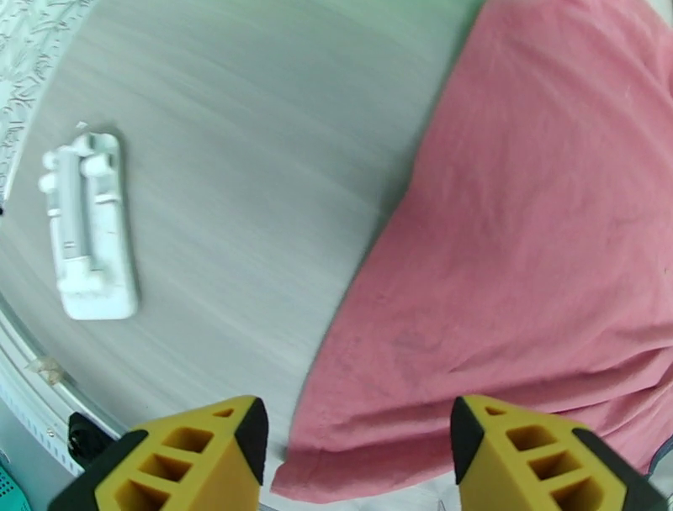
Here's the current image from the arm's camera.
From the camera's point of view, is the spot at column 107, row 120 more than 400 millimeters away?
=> No.
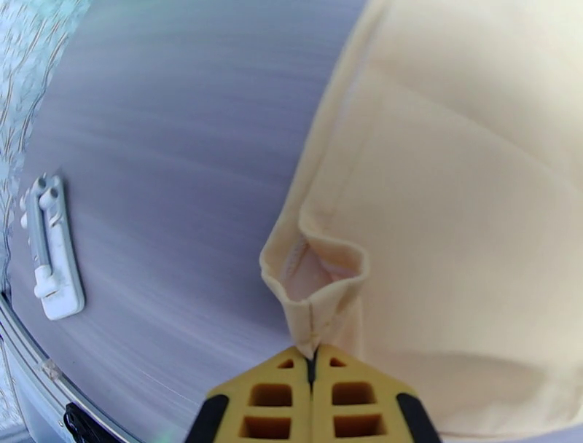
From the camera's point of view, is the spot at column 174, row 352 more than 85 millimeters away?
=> Yes.
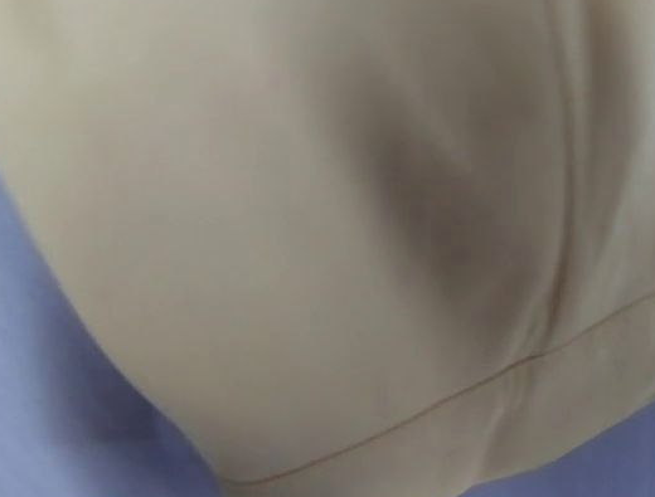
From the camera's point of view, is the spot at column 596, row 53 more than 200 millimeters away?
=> No.
